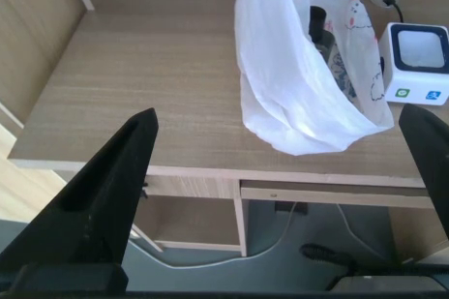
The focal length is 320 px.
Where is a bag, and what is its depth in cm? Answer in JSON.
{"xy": [302, 115], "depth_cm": 37.2}
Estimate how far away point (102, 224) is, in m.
0.085
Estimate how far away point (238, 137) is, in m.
0.451
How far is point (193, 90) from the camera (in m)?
0.500
